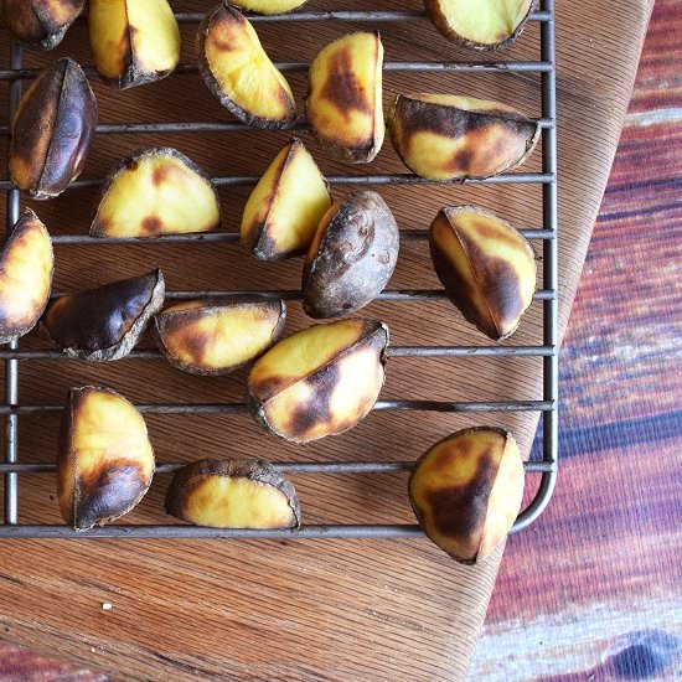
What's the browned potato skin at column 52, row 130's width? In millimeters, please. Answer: approximately 27 millimeters
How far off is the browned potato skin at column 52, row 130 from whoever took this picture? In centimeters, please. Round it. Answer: approximately 48 centimeters
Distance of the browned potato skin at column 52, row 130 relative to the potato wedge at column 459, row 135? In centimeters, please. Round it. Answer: approximately 14 centimeters
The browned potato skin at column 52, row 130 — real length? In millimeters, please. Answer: approximately 49 millimeters
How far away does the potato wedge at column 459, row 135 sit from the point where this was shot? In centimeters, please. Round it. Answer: approximately 49 centimeters
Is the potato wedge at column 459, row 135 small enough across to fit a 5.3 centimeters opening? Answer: yep
